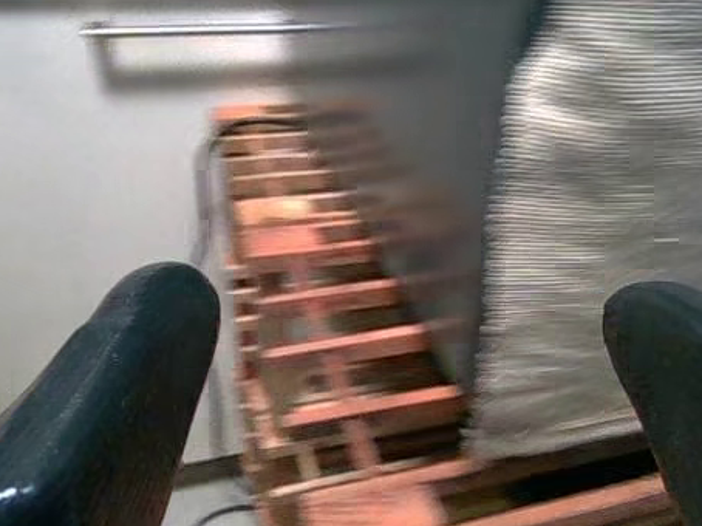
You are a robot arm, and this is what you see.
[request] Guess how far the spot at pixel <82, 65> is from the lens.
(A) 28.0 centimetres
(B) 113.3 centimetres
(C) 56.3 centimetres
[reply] C
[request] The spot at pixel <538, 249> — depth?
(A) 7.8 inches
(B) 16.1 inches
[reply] A
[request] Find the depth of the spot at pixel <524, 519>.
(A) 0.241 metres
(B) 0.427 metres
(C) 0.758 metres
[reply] A
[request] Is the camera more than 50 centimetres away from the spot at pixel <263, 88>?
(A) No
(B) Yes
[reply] B
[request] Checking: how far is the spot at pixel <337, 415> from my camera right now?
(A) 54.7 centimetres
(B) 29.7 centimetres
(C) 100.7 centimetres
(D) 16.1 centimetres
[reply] B
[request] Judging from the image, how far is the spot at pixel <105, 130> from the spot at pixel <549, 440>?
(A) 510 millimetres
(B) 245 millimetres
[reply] A
